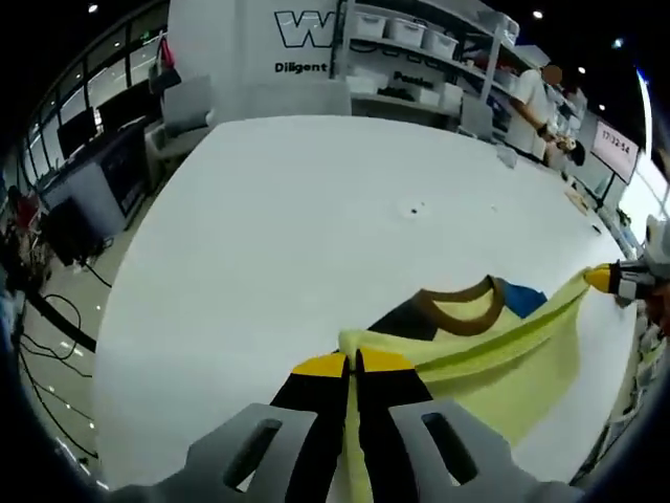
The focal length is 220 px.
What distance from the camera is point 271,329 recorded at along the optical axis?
201mm

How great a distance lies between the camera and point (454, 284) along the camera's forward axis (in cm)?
25.8

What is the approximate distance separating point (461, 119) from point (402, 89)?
636mm

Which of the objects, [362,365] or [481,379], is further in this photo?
[481,379]

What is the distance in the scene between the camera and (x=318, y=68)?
1.72 m

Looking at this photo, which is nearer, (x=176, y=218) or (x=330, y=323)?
(x=330, y=323)

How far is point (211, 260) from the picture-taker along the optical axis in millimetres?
248

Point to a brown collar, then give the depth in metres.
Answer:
[493, 312], 0.226 metres

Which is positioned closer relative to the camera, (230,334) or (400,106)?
(230,334)

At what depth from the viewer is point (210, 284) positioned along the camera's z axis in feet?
0.74

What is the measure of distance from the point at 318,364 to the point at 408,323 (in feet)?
0.49

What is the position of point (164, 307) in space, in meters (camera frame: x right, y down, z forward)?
(-0.205, 0.066, 0.194)

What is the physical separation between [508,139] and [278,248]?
1.70m

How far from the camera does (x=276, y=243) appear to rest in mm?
276

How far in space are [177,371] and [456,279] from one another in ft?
1.13

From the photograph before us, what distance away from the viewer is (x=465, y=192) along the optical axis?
1.409 ft

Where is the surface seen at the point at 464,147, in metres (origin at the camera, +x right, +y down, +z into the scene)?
(0.481, -0.402, 0.695)

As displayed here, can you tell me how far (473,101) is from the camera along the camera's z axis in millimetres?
1543
